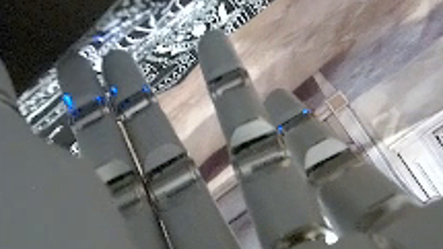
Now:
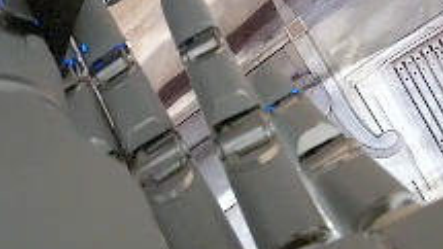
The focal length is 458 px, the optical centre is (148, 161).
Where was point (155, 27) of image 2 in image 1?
[202, 102]
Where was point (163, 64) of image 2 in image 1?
[209, 138]
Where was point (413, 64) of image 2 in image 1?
out of view
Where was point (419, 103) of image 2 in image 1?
out of view
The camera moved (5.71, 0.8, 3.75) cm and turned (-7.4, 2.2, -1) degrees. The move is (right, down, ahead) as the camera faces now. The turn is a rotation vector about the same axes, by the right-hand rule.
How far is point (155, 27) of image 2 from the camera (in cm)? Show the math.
Same point in image 1: (202, 102)
Lens distortion: small, but non-square pixels can throw off triangulation
Depth ≈ 81.4 cm
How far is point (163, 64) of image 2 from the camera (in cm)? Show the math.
Same point in image 1: (209, 138)
Lens distortion: small, but non-square pixels can throw off triangulation
Depth ≈ 82.8 cm
